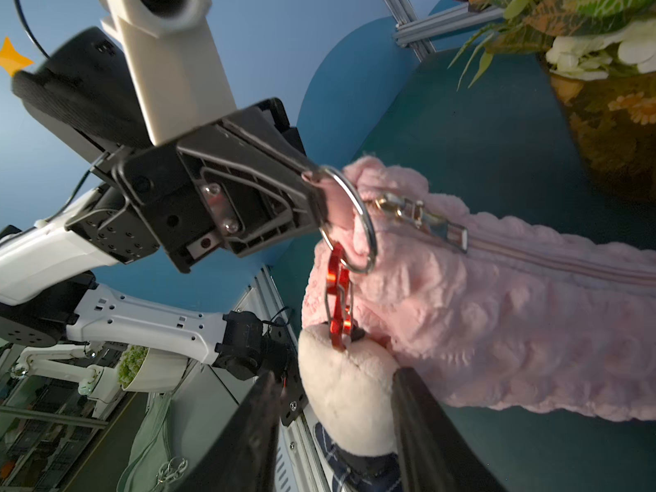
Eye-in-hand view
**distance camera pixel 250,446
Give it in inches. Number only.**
3.1

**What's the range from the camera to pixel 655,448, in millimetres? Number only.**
223

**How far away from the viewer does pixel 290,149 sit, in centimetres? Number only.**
13.5

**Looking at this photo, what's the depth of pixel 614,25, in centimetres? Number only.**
18.1

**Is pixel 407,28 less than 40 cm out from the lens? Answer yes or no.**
No

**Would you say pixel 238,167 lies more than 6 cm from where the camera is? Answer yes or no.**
Yes

